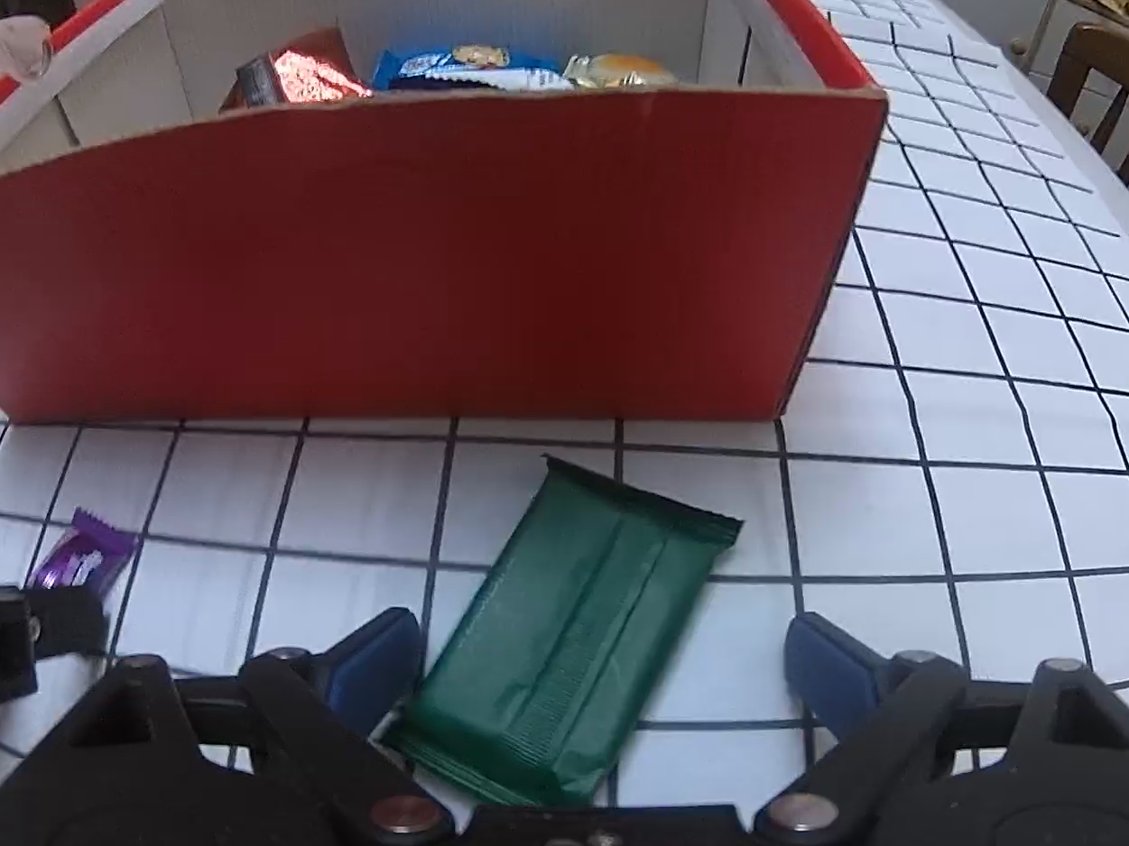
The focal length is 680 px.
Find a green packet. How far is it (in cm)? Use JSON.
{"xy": [528, 706], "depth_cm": 13.9}
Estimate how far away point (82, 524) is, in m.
0.16
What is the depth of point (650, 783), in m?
0.14
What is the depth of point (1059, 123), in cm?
34.4
